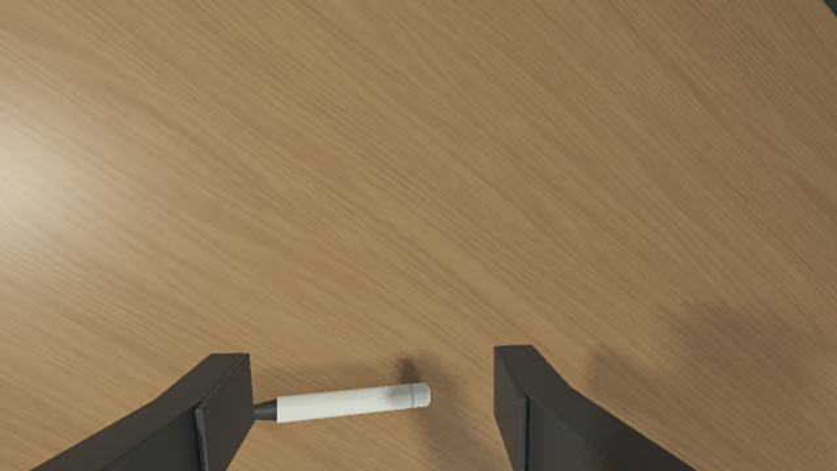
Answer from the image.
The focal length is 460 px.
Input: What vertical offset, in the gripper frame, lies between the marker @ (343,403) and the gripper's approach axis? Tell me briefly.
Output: About 51 millimetres down.
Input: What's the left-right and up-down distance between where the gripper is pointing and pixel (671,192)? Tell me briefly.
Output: Go 176 millimetres right and 41 millimetres up.
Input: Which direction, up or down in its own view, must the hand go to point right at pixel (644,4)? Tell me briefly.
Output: Needs to go up.
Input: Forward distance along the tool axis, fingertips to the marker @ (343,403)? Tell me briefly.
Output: Roughly 84 millimetres ahead of the tips.
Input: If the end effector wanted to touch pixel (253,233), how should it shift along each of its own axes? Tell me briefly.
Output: Looks like 63 millimetres left, 27 millimetres up and 98 millimetres forward.
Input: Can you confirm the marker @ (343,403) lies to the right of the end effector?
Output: No.
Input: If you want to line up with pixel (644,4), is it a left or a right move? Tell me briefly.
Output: Easy: right.
